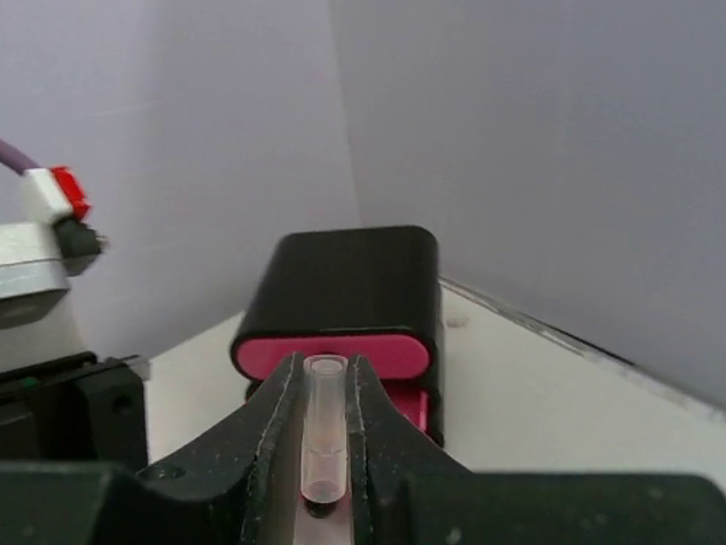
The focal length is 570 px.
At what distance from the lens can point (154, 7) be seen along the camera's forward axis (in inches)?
27.72

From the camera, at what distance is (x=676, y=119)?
0.544m

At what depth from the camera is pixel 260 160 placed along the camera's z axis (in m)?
0.867

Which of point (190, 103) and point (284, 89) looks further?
point (284, 89)

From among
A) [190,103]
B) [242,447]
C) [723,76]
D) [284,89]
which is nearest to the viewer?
[242,447]

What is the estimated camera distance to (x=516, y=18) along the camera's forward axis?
63.3 centimetres

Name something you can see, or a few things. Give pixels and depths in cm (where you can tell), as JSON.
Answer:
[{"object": "drawers", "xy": [339, 348]}, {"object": "box", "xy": [348, 274], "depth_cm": 58.5}, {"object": "smooth clear-pink plastic tube", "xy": [323, 458]}]

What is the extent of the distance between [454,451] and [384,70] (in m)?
0.533

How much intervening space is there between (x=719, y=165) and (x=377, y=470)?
0.572m

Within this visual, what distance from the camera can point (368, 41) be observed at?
825 millimetres

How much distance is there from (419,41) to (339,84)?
0.633 feet

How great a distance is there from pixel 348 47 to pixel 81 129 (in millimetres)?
397

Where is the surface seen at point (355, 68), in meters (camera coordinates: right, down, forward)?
(-0.011, -0.305, 0.872)

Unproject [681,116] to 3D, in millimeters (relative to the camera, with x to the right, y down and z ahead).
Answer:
(296, -144, 539)

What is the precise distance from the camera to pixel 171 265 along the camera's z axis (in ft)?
2.736

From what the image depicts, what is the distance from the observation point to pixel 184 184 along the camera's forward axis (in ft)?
2.640

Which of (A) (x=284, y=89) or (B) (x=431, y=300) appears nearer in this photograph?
(B) (x=431, y=300)

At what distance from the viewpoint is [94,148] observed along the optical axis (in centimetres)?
71.5
